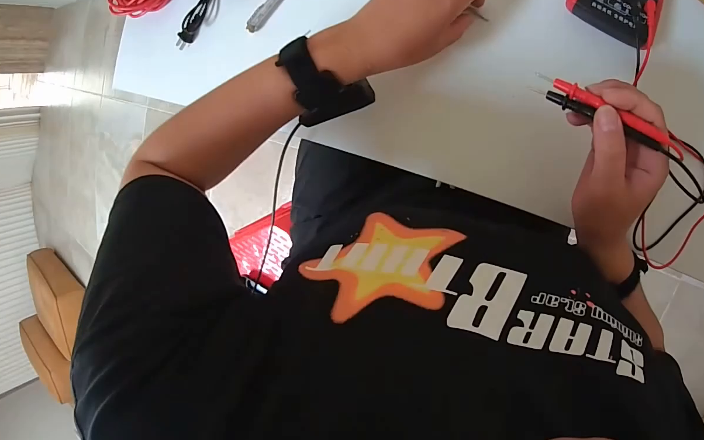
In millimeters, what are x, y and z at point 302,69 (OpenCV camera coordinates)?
(-38, -114, 256)

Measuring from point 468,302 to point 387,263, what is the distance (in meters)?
0.055

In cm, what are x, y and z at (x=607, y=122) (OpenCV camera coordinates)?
(15.8, -6.0, 17.7)

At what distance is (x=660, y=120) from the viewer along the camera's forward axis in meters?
0.161

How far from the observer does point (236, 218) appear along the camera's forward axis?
1.475 meters

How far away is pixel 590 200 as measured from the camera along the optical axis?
0.682ft

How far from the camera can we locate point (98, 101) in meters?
1.979

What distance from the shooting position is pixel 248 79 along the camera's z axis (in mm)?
268

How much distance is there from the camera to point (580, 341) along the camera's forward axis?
0.177m

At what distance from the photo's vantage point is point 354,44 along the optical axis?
0.820 feet

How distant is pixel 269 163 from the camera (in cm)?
126.6

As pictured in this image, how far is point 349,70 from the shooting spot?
0.257m

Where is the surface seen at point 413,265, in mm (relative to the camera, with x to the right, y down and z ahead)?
(38, 28, 219)

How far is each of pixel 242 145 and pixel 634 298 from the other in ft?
1.262
